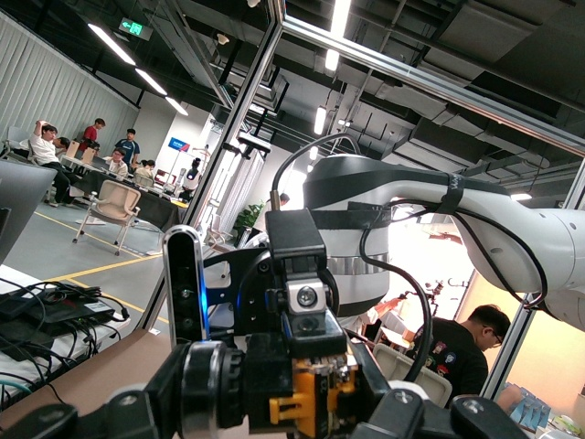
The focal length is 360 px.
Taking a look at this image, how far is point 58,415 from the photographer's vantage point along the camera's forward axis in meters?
0.102

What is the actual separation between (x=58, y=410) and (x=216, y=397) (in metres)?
0.046

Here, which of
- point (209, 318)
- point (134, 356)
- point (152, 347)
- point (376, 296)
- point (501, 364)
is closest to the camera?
point (209, 318)

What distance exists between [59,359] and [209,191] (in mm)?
623

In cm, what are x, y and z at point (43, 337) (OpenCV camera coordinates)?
(-62.9, 28.3, 87.6)

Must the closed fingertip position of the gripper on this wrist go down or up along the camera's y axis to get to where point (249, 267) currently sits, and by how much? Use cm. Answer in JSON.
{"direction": "up", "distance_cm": 3.4}

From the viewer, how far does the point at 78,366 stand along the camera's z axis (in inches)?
34.24

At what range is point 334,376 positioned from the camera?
124mm

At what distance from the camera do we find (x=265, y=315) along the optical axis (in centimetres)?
22.5

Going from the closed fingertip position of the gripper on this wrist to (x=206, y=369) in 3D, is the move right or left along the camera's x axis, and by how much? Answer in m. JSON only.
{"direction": "left", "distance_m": 0.021}

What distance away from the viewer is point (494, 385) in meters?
1.320

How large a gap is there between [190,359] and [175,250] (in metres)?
0.082

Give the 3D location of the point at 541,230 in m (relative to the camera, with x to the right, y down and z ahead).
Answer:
(0.276, 0.008, 0.393)

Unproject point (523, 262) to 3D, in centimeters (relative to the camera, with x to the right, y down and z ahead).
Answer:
(25.5, 4.3, 39.3)

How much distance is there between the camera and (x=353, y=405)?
126mm

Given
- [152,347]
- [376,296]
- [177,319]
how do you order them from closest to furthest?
[177,319]
[376,296]
[152,347]

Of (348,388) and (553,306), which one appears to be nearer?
(348,388)

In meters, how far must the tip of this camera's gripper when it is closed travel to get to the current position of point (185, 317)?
0.073

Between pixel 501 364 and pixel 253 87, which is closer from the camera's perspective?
pixel 253 87

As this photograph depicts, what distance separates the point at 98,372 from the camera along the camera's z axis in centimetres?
87.8

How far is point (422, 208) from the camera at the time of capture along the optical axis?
41.3 cm

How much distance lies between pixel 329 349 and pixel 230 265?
0.422ft

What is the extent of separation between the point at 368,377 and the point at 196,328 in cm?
12.4

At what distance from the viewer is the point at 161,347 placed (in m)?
1.130

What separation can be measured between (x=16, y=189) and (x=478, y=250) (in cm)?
101.5

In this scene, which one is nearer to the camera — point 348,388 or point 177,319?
point 348,388

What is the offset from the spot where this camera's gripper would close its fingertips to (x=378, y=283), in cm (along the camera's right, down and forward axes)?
(9.6, 0.0, 20.1)
